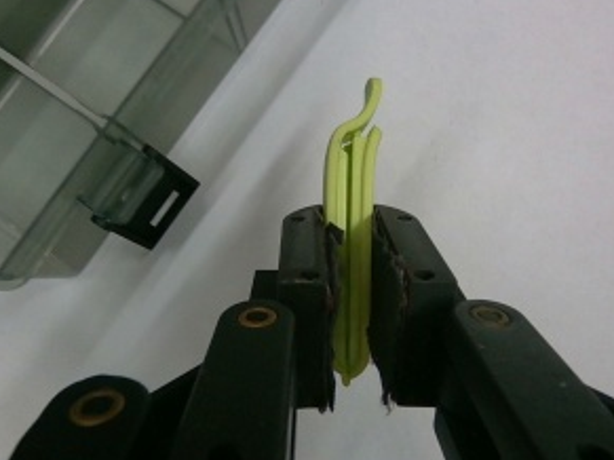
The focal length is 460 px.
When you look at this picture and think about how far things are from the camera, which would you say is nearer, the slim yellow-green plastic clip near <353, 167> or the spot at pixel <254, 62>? the slim yellow-green plastic clip near <353, 167>
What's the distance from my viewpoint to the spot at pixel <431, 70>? ~15.6 centimeters
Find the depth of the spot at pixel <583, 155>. ~15.3 centimeters
